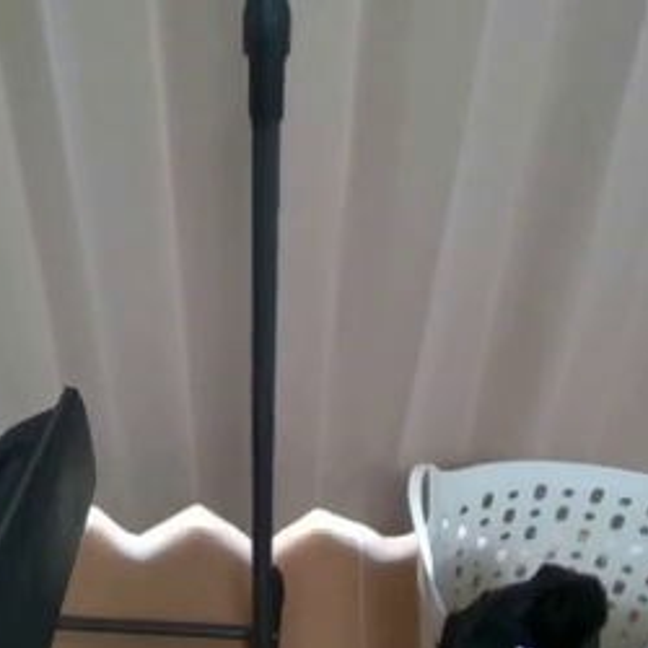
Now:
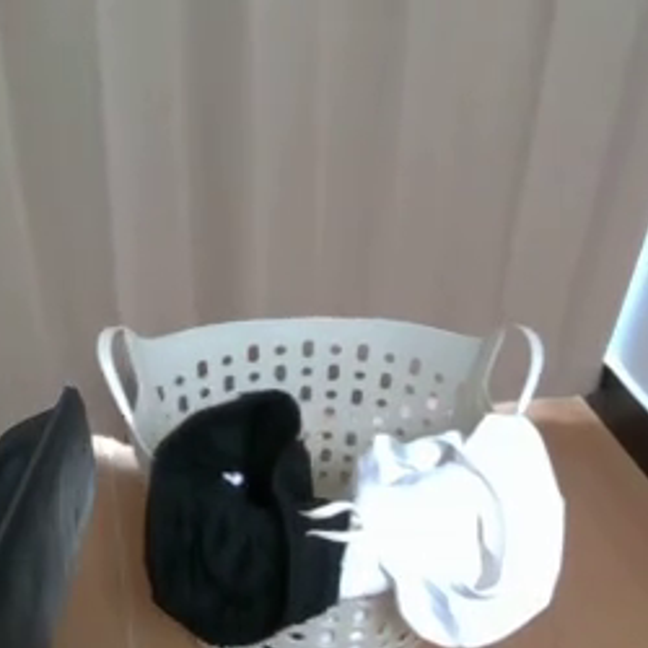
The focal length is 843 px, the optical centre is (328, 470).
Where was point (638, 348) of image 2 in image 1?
out of view
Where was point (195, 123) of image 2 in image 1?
[526, 257]
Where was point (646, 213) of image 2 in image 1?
out of view
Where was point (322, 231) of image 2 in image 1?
[625, 371]
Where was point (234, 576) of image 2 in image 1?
out of view
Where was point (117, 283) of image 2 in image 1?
[411, 391]
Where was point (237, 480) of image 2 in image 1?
out of view
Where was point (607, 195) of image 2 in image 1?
out of view
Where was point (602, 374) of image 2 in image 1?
out of view
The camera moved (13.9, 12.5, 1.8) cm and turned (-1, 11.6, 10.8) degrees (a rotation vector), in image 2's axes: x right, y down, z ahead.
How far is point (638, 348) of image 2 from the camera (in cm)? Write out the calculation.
Same point in image 1: out of view, so can't triangulate
Depth: about 138.1 cm
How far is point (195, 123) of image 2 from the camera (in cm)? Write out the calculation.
Same point in image 1: (526, 257)
Lens distortion: small
Without the rotation = (526, 257) rotated by (1, -11.6, -10.8) degrees = (310, 229)
Disparity in x = 310 - 195 = 115 px
Pixels from centre = 310 - 328 = -18 px
Depth = (focal length * move right - pixels from centre * move ahead) / disparity = (843 * 13.9 - (-18) * 1.8) / 115 = (11717.7 - (-32.4)) / 115 = 11750.1 / 115 = 102.2 cm
